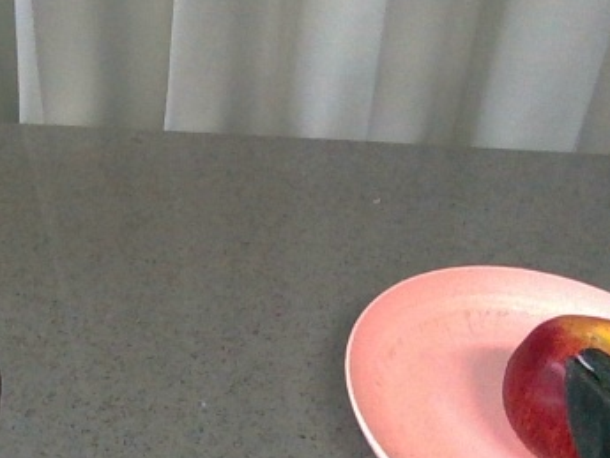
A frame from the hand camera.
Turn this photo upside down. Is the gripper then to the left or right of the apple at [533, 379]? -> Right
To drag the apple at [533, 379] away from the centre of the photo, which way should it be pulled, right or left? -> Right
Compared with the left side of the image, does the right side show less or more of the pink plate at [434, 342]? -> More
